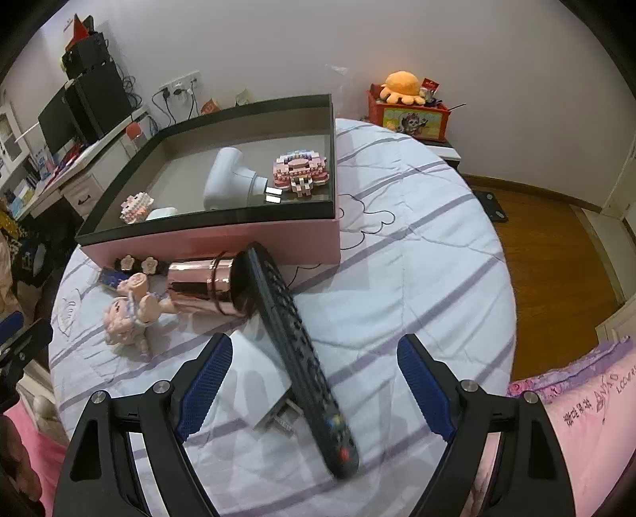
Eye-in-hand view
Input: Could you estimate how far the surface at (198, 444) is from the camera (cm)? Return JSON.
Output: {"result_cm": 11.7}
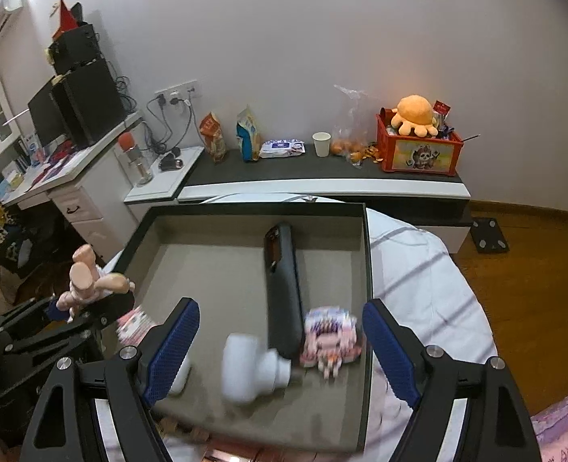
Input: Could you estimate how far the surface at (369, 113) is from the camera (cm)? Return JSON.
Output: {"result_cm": 93.9}
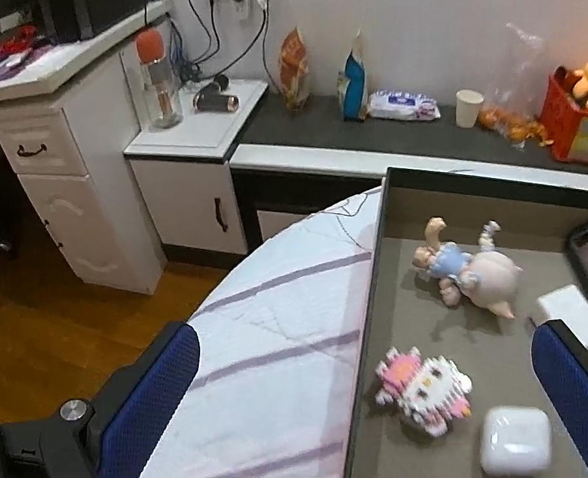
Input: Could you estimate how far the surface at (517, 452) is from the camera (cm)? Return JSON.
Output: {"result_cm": 17.5}
